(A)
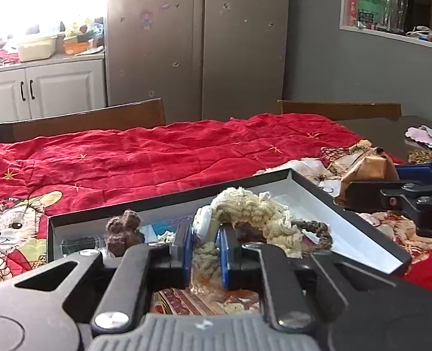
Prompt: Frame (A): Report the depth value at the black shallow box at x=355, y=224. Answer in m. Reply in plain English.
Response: Its depth is about 0.332 metres.

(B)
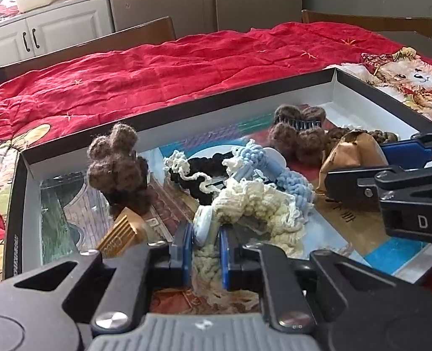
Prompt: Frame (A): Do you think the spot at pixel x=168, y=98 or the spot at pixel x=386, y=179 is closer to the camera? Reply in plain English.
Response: Closer: the spot at pixel x=386, y=179

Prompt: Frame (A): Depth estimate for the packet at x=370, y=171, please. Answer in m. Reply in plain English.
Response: I'd say 0.187 metres.

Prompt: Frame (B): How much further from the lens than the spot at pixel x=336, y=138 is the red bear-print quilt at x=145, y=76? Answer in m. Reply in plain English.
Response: Around 0.159 metres, I think.

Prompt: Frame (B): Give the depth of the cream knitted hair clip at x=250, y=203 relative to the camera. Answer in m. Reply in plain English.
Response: Roughly 0.164 metres.

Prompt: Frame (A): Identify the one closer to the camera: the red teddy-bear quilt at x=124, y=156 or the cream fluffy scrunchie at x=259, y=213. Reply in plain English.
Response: The cream fluffy scrunchie sits closer.

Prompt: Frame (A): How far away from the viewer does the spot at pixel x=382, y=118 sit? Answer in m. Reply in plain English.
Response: That's 0.854 metres.

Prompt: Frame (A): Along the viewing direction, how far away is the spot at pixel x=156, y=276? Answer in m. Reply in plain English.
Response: 0.099 metres.

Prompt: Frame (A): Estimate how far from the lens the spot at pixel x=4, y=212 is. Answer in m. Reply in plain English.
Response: About 0.349 metres from the camera.

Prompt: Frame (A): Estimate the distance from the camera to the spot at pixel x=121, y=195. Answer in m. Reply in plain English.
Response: Its depth is about 0.414 metres.

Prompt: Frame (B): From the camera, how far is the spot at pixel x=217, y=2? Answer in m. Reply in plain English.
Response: Close to 1.224 metres.

